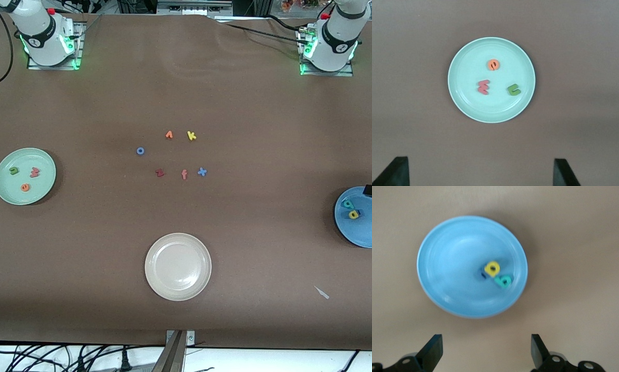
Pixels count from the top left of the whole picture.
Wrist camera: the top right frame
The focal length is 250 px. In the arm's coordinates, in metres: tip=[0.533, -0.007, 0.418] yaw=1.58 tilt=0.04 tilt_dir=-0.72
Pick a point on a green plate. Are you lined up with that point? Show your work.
Green plate: at (465, 98)
Where the gripper would land: (497, 73)
Offset right in the image ≈ -0.077 m
Offset up in the image ≈ -0.058 m
Image right, in the arm's axes = (cos(yaw), sin(yaw)) = (cos(1.58), sin(1.58)) = (-0.009, 1.000)
Image up, in the arm's axes = (-sin(yaw), cos(yaw)) = (-1.000, -0.009)
Move = offset right × image right + offset up × image up = -0.077 × (-0.009, 1.000) + (-0.058) × (-1.000, -0.009) = (0.059, -0.076) m
Goal = tip + move = (0.533, -0.007) + (0.059, -0.076) = (0.592, -0.083) m
Length of the move = √(0.059² + (-0.076)²) = 0.096 m
Lined up (within 0.02 m)? 0.096 ≥ 0.02, so no
